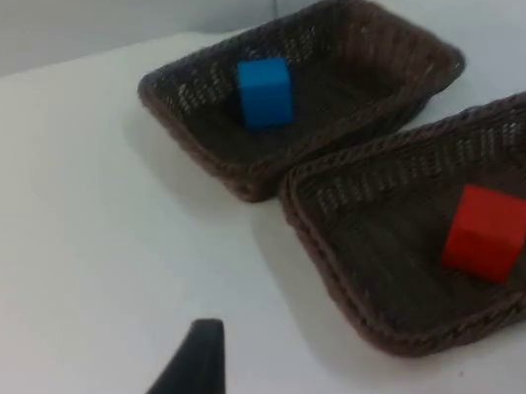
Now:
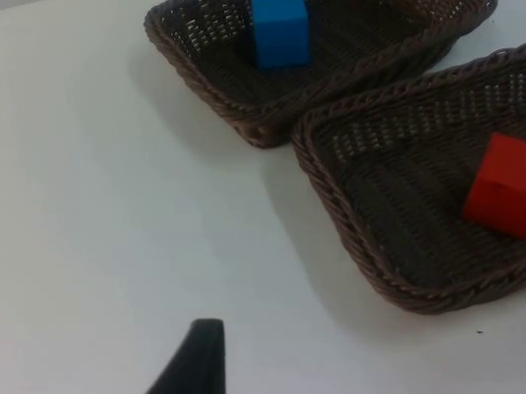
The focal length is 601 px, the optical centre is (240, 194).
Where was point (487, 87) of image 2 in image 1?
[459, 142]
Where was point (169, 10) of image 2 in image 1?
[161, 77]
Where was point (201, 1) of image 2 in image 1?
[190, 68]
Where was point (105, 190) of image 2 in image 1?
[102, 247]
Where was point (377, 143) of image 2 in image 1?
[359, 196]
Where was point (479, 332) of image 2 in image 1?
[461, 373]
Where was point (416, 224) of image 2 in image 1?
[398, 272]
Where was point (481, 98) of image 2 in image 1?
[454, 152]
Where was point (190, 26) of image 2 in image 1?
[181, 90]
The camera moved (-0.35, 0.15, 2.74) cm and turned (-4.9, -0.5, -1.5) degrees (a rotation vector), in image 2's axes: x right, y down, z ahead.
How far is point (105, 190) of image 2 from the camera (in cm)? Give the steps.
Match in image 1: (102, 247)
Lens distortion: small
With the camera's turn undone = (102, 247) rotated by (4.9, 0.5, 1.5) degrees = (107, 192)
Parallax in x = 107 - 105 = 2 px, too small to triangulate
Depth by eye ≈ 52.1 cm
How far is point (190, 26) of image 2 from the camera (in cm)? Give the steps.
Match in image 1: (181, 90)
Lens distortion: small
With the camera's turn undone = (181, 90) rotated by (4.9, 0.5, 1.5) degrees = (189, 35)
Parallax in y = 35 - 26 = 9 px, too small to triangulate
Depth by eye ≈ 58.6 cm
